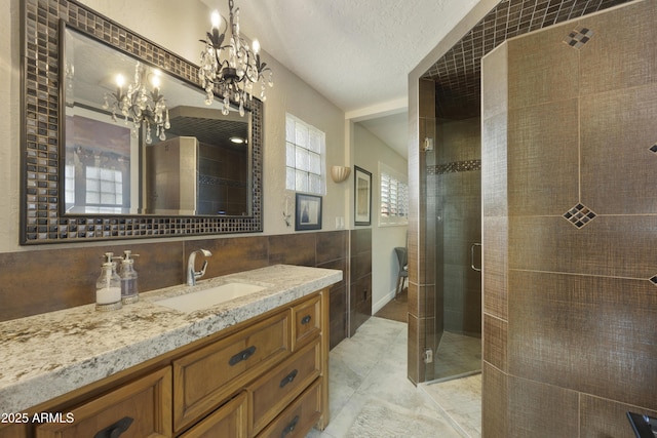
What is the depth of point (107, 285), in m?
0.944
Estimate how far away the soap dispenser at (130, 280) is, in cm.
102.5
